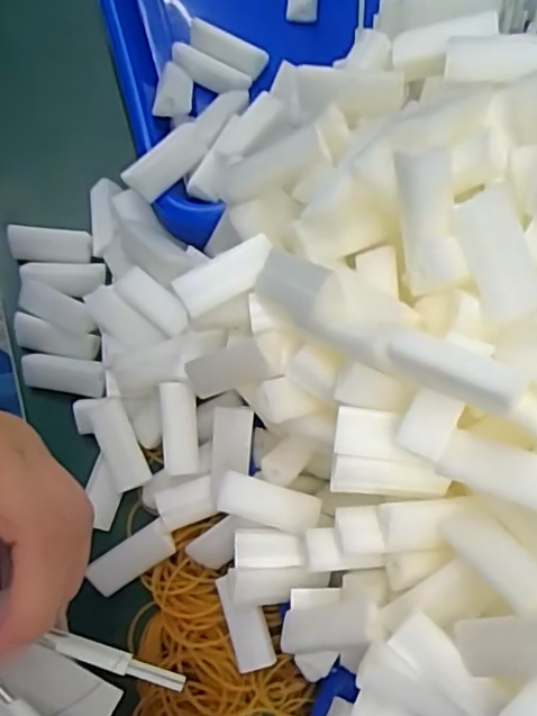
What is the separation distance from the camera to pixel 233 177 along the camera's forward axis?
1.005 ft

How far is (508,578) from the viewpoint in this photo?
0.680 ft

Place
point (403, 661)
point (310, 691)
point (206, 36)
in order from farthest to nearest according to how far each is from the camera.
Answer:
point (206, 36) → point (310, 691) → point (403, 661)

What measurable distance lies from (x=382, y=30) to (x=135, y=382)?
20.0 centimetres

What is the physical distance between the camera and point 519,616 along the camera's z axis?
19.7 cm

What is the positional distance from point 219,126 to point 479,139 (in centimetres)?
15.9

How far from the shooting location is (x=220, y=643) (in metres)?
0.307

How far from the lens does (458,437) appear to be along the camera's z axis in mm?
225

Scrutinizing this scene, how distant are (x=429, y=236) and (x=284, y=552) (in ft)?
0.485

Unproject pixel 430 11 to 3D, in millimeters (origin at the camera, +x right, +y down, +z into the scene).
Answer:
(72, -151, 307)

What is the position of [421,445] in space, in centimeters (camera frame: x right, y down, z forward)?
(5.4, 3.1, 22.5)

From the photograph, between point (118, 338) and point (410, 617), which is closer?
point (410, 617)

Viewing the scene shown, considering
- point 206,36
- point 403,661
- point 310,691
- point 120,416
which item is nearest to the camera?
point 403,661

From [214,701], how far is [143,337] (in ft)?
0.596

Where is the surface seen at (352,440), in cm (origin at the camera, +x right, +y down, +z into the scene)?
(3.2, 3.1, 24.5)

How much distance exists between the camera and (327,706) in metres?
0.275

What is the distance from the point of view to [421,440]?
225 millimetres

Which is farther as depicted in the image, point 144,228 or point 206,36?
point 206,36

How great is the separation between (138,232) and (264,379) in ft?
0.434

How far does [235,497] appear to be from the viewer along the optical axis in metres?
0.279

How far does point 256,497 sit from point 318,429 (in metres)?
0.040

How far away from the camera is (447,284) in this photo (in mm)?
242

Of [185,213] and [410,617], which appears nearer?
[410,617]
